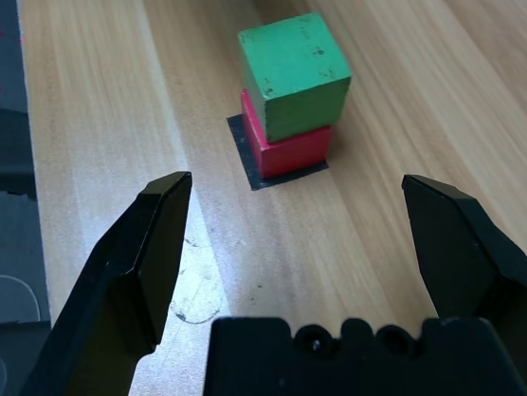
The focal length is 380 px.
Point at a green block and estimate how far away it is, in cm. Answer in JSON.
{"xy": [297, 73], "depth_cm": 16.5}
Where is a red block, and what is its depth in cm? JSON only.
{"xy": [301, 151], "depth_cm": 20.6}
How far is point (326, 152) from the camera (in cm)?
23.2
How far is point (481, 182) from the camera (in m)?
0.221
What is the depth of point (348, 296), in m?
0.195
